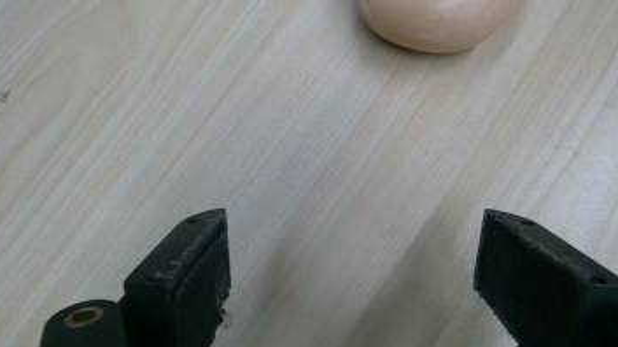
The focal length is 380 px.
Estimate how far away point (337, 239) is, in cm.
12.7
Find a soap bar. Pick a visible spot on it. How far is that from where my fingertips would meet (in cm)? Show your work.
Where the fingertips would meet: at (352, 235), depth ≈ 11.4 cm
Soap bar: at (428, 25), depth ≈ 11.8 cm
Ahead = object depth − fingertip depth = 11.8 − 11.4 = 0.4 cm
Right of the fingertips ≈ 2.4 cm
Down from the fingertips ≈ -6.5 cm
Straight-line distance = √(ahead² + right² + down²) = √(0.4² + 2.4² + (-6.5)²) = 6.9 cm
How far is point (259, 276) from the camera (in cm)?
12.6
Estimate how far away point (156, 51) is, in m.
0.145
